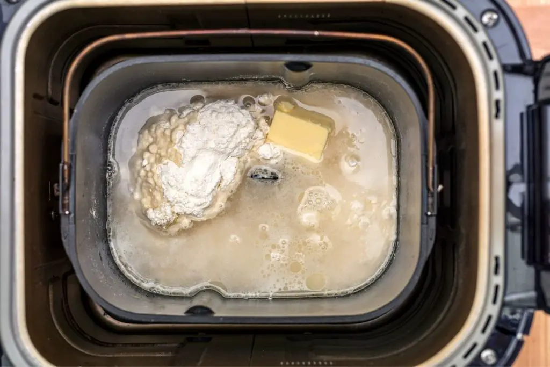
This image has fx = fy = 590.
Any idea how wide the white flour mound at x=196, y=163 is (inches)? A rough figure will do. Spell it out. Answer: Two inches.
how big is the white flour mound at x=196, y=163 lengthwise
Use inches. A rough figure will do. Spell it out. Answer: Three inches.
Where along the depth axis is the white flour mound at x=196, y=163, counting from the camera (inches)? A rough figure will do. Spell it out. Answer: Thirteen inches.
